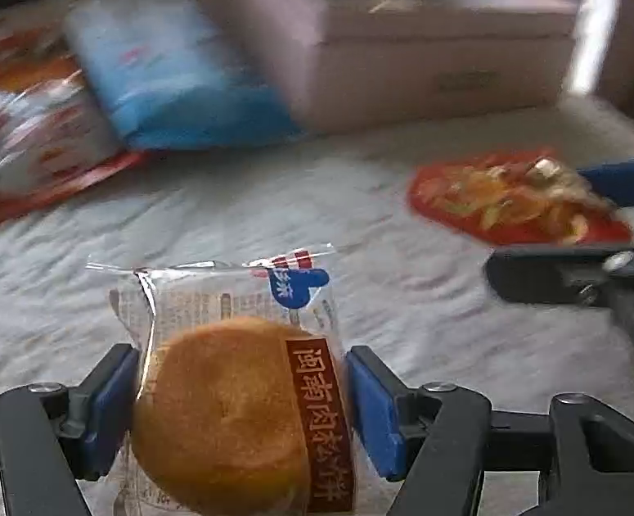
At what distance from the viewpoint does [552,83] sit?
0.37 metres

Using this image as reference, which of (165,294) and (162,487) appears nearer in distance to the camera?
(162,487)

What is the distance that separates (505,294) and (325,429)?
0.254 feet

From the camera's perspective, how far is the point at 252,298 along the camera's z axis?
0.15 m

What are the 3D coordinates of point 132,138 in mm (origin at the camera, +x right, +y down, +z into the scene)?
(-78, -51, 248)

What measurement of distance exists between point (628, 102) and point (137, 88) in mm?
1760

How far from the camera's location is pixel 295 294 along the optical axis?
0.494 feet

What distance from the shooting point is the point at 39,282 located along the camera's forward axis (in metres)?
0.21

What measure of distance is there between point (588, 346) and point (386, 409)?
0.15m

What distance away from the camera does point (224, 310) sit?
14.3cm

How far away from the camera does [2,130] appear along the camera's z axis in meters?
0.24

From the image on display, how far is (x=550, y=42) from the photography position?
342mm

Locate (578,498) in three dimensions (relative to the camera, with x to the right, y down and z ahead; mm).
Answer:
(35, 31, 71)

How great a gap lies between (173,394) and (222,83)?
0.19m

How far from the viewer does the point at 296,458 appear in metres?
0.12

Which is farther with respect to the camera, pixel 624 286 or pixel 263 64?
pixel 263 64
